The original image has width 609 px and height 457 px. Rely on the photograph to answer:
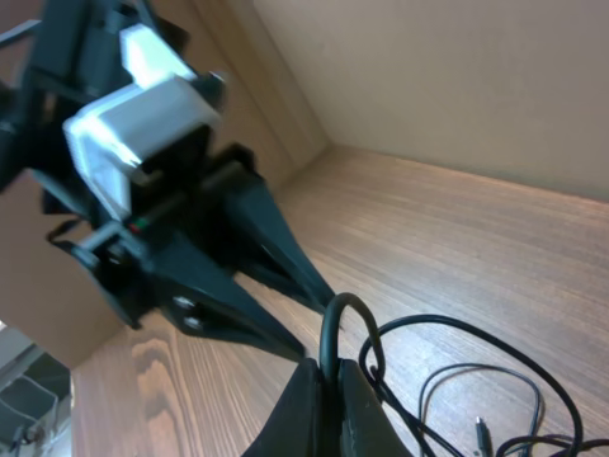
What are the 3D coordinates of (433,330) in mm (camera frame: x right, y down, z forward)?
(159, 126, 497)

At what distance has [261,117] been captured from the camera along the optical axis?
946 millimetres

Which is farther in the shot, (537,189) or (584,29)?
(537,189)

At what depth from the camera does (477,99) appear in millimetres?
558

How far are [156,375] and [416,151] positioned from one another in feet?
2.039

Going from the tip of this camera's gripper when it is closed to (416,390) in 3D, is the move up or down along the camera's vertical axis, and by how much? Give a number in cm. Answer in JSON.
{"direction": "down", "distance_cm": 14.7}

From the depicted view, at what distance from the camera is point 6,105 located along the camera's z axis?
22.5 cm

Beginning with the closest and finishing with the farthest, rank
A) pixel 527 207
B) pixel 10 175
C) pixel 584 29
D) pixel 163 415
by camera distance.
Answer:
pixel 10 175
pixel 584 29
pixel 527 207
pixel 163 415

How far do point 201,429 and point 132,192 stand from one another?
51.8cm

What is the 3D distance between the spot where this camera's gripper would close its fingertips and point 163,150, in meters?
0.101

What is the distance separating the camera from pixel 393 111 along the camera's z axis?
73.7cm

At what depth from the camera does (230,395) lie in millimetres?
605

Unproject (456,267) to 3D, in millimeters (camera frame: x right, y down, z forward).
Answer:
(207, 53, 548)

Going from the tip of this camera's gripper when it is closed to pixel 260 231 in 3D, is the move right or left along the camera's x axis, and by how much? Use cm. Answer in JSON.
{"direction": "left", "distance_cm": 2.6}

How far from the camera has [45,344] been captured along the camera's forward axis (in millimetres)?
866

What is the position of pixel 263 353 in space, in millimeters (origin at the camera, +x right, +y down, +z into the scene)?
(-61, 190, 630)

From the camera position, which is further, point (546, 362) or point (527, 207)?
point (527, 207)

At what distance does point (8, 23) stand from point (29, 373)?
77.43 inches

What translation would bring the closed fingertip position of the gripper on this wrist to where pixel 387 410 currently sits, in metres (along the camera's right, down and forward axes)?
(0.088, 0.171, 0.364)

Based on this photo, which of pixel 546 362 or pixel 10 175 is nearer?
pixel 10 175

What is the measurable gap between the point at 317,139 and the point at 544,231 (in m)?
0.623

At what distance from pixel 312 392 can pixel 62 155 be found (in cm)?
22.0

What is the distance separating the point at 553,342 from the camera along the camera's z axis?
1.339 feet

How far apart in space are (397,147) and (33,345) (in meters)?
2.130

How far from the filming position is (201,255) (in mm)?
186

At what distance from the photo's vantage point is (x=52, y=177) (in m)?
0.234

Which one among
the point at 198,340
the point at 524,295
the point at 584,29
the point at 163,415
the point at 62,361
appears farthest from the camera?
the point at 62,361
